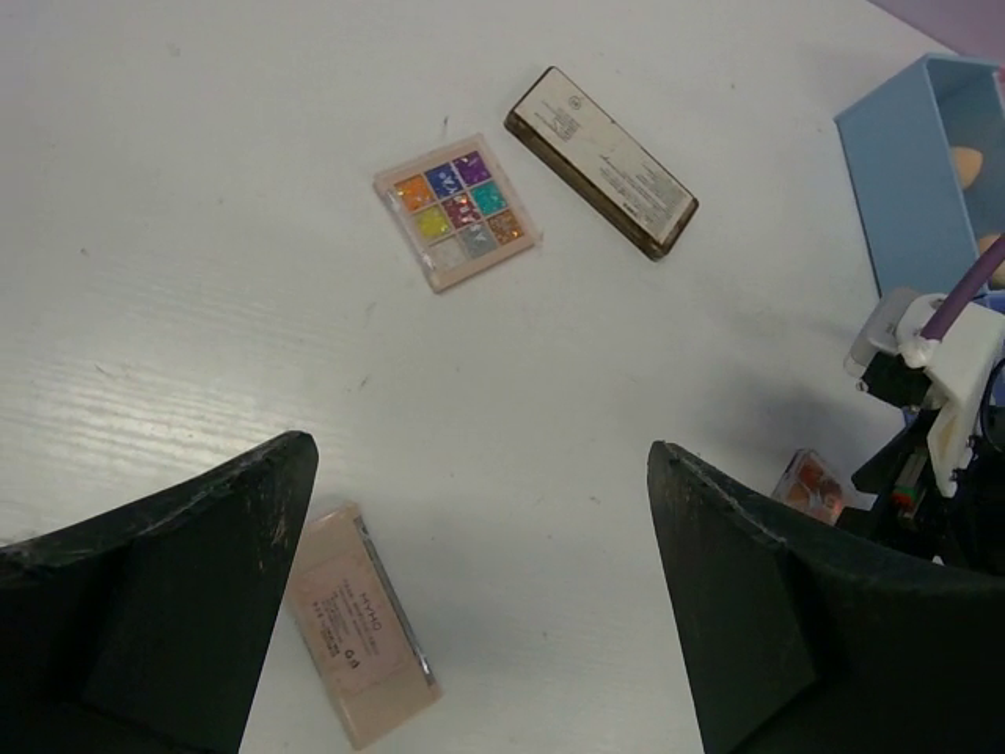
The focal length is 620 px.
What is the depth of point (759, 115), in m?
0.446
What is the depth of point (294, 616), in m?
0.282
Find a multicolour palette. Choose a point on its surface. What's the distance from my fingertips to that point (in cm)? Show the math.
Where the fingertips would meet: at (477, 451), depth ≈ 14.9 cm
Multicolour palette: at (456, 204), depth ≈ 34.6 cm
Ahead = object depth - fingertip depth = 34.6 - 14.9 = 19.7 cm
Right of the fingertips ≈ -2.0 cm
Down from the fingertips ≈ -11.6 cm
Distance = √(ahead² + right² + down²) = √(19.7² + (-2.0)² + (-11.6)²) = 22.9 cm
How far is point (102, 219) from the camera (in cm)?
28.8
